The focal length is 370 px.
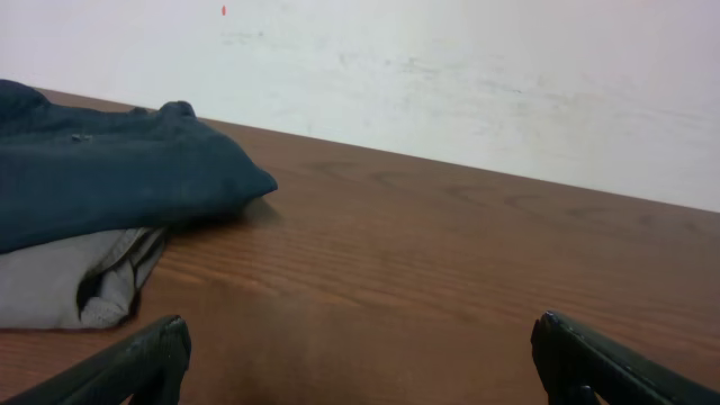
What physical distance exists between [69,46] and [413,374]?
25.47 inches

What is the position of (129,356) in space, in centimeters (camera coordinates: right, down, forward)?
(-4.7, 3.0, 7.2)

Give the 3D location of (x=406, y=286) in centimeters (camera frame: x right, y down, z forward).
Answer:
(4.2, 8.0, 35.4)

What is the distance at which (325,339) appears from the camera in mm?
286

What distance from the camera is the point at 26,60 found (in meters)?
0.54

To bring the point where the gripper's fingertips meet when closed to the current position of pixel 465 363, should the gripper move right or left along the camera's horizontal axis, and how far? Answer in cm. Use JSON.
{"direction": "right", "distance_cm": 8.3}

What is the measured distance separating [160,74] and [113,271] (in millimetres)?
396

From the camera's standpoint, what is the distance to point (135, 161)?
285mm

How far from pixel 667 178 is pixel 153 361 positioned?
82.2 centimetres

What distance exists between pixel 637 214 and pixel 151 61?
80.5cm

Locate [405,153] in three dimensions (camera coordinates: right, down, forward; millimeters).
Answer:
(72, -84, 617)

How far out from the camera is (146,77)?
553mm

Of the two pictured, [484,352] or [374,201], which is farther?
[374,201]

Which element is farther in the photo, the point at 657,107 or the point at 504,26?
the point at 657,107

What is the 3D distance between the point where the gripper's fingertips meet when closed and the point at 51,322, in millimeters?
240

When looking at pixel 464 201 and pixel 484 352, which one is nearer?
pixel 484 352

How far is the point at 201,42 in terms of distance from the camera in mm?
528

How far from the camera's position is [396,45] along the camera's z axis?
528 mm

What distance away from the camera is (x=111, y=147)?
0.970ft

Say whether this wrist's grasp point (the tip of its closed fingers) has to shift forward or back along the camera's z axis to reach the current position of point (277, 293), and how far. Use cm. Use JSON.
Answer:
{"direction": "forward", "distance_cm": 22.1}

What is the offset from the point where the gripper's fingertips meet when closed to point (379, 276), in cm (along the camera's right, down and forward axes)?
(1.7, 3.7, 26.3)

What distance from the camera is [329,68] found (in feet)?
1.78

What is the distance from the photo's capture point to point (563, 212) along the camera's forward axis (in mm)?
552

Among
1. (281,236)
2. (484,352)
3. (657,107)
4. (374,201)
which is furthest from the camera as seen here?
(657,107)

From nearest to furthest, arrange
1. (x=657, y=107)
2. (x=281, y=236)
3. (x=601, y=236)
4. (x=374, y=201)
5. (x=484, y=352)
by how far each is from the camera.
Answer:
(x=484, y=352) < (x=281, y=236) < (x=374, y=201) < (x=601, y=236) < (x=657, y=107)

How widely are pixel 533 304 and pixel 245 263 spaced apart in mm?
286

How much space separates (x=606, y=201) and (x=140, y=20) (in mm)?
783
